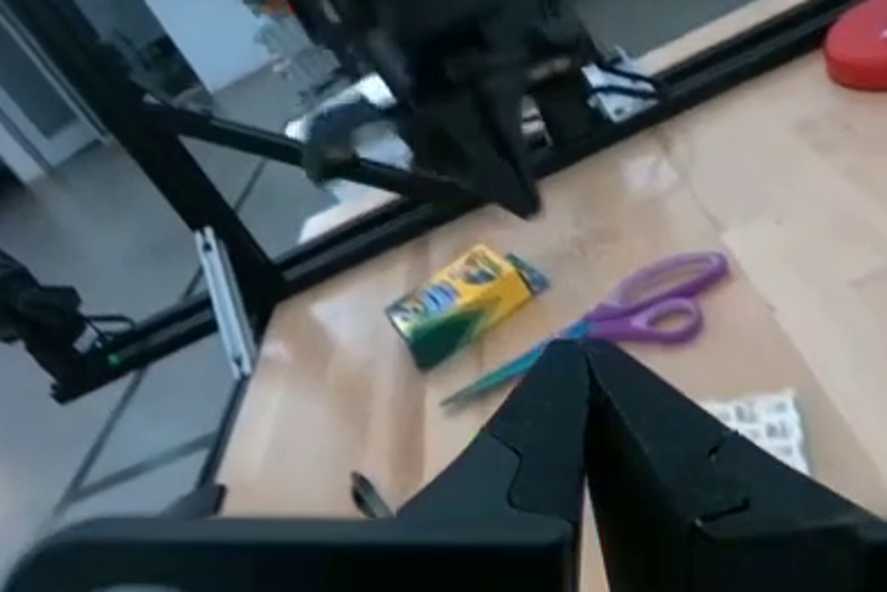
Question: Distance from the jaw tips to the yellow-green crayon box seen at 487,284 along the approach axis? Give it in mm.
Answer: 406 mm.

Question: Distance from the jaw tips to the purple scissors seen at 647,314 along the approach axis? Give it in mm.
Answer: 330 mm.

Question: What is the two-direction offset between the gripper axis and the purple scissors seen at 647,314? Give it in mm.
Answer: 78 mm right, 153 mm down.

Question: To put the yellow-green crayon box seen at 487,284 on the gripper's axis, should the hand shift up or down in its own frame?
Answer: Down.

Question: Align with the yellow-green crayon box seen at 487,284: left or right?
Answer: Left.

